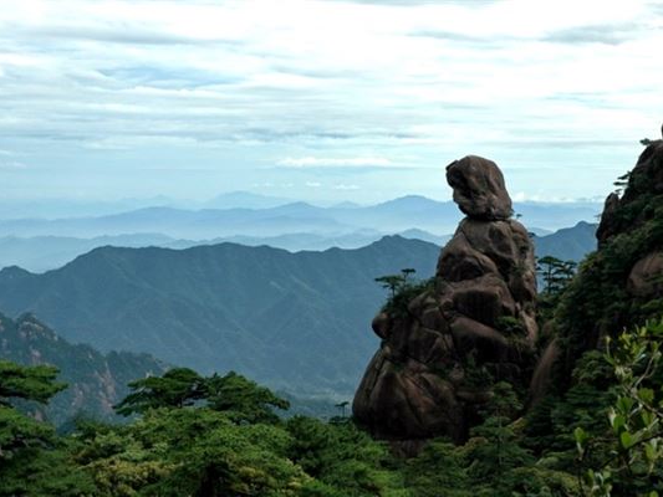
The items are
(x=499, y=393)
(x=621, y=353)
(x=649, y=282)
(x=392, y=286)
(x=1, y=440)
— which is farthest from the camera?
(x=392, y=286)

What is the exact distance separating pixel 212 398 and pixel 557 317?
69.0ft

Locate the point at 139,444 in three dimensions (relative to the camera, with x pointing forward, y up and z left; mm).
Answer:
(28982, -7472, 7305)

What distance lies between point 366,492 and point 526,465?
407 inches

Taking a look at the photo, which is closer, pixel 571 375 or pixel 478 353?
pixel 571 375

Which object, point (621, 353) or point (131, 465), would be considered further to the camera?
point (131, 465)

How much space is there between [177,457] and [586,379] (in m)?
20.7

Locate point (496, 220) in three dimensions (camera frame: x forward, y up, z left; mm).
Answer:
(55311, 2033, -12027)

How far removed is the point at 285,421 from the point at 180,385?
8.46 meters

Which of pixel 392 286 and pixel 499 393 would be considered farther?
pixel 392 286

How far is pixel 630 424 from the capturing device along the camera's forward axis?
506 cm

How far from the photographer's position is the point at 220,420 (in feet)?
90.3

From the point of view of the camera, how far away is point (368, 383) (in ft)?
173

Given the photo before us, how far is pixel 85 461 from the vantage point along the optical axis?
2915 centimetres

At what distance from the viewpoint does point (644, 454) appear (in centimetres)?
498

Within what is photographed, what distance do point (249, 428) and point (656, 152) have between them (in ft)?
102

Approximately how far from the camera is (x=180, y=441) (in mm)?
27284

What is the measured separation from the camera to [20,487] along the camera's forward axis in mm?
21650

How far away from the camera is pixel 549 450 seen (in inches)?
1400

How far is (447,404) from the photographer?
158ft

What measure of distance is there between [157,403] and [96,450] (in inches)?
377

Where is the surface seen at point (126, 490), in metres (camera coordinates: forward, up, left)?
(24.81, -7.90, 6.70)

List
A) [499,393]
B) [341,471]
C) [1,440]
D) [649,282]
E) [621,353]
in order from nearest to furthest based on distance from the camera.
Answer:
[621,353] → [1,440] → [341,471] → [649,282] → [499,393]
